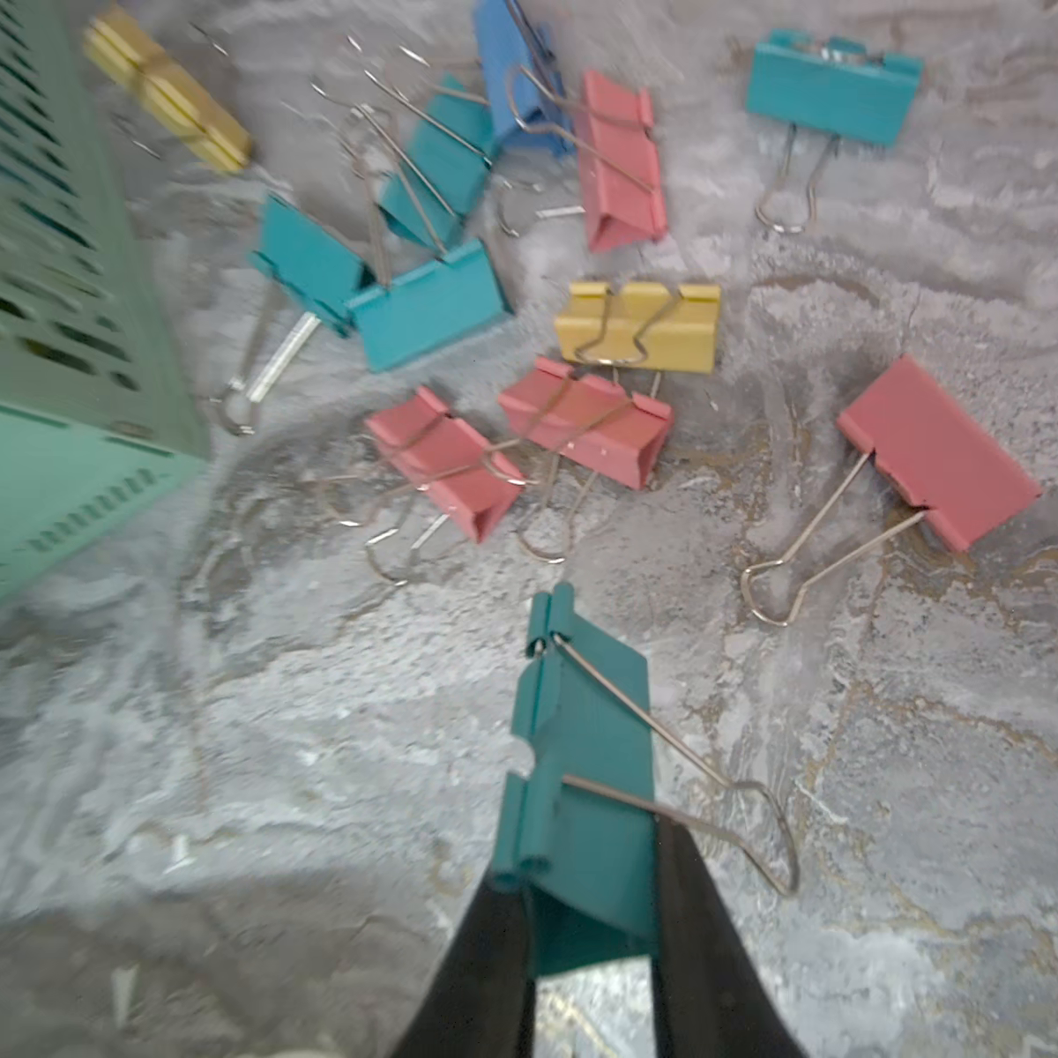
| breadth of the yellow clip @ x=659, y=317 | 3 cm |
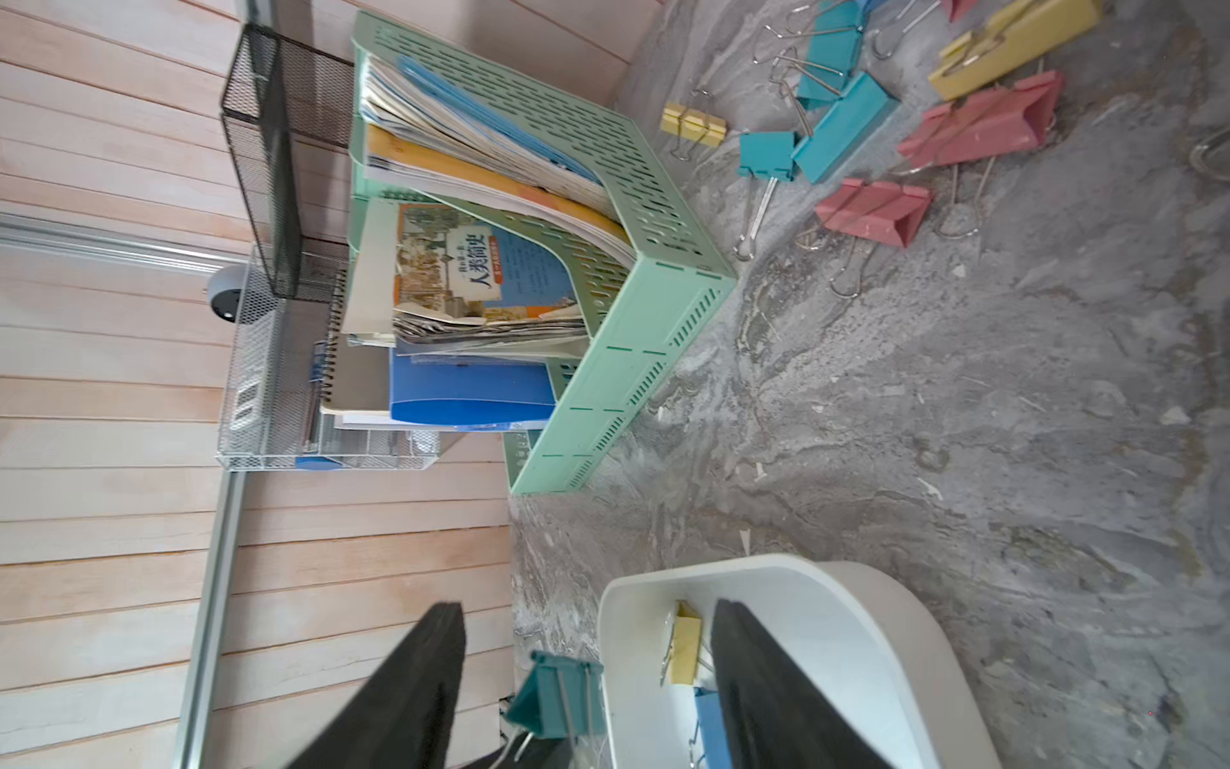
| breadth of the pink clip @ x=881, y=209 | 3 cm |
